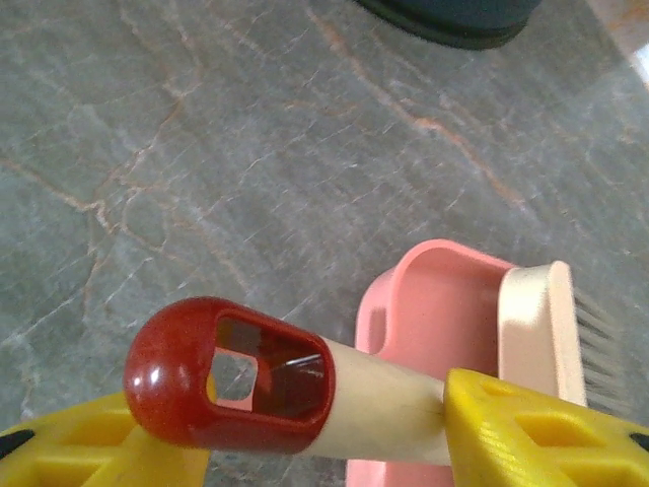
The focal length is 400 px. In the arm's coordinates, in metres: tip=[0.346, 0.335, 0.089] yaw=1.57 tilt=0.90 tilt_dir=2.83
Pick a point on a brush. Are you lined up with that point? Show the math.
Brush: pixel (390, 396)
Where the gripper would land if lowered vertically: (330, 389)
Gap right in the image ≈ 0.008 m
Gap up in the image ≈ -0.002 m
Image right, in the arm's axes = (cos(yaw), sin(yaw)) = (cos(1.57), sin(1.57)) = (0.001, 1.000)
Image up, in the arm's axes = (-sin(yaw), cos(yaw)) = (-1.000, 0.001)
Move = gap right · image right + gap up · image up = 0.008 · (0.001, 1.000) + (-0.002) · (-1.000, 0.001) = (0.002, 0.008) m
Target = tip + move = (0.346, 0.335) + (0.002, 0.008) = (0.348, 0.343) m
Length of the move = √(0.002² + 0.008²) = 0.008 m
Lined up (within 0.02 m)? 0.008 < 0.02, so yes
